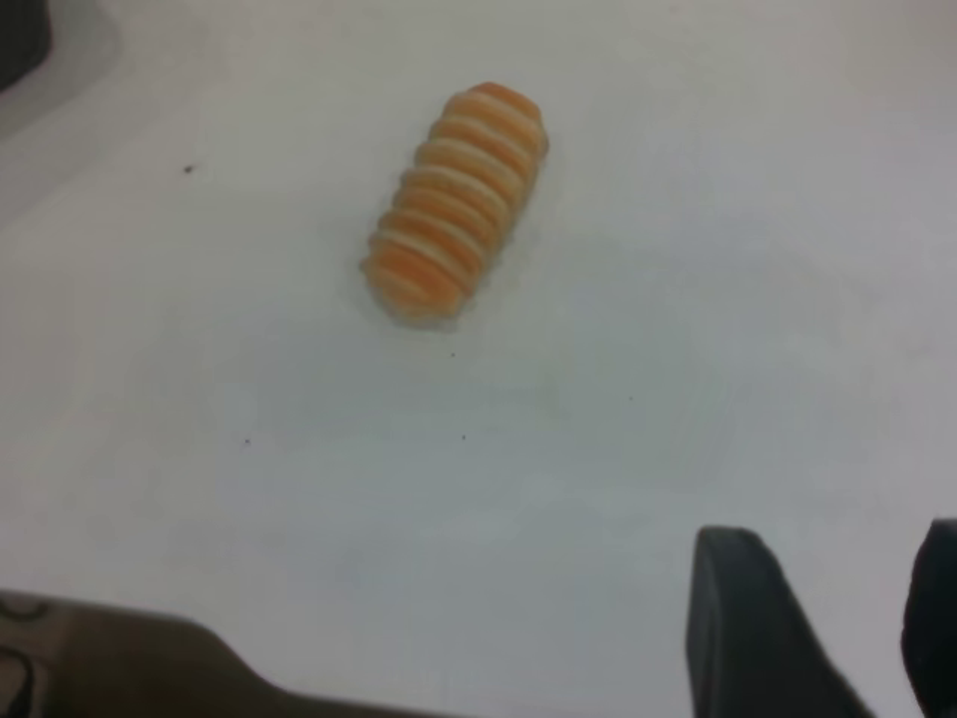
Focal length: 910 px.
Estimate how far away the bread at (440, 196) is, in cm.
47.4
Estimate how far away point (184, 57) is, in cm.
55.2
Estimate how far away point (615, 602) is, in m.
0.414
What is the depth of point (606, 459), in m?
0.444
